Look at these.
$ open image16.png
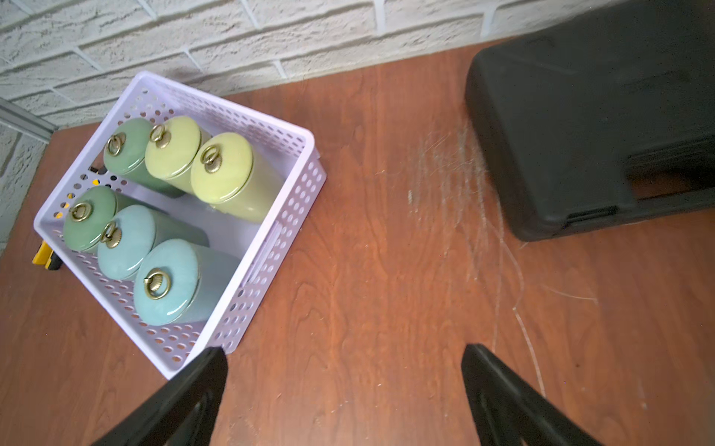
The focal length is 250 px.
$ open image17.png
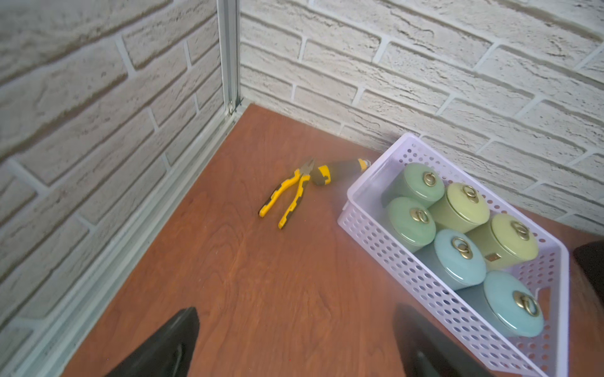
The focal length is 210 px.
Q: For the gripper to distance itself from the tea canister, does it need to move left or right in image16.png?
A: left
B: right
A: B
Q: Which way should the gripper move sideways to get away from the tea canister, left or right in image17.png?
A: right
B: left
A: B
